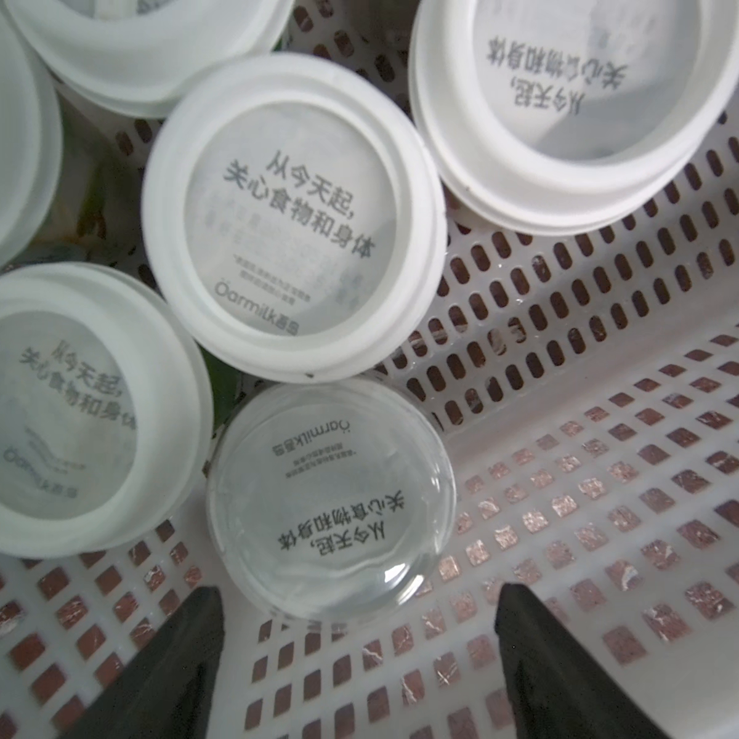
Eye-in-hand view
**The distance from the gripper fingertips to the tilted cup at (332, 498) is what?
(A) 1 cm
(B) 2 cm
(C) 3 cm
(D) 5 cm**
C

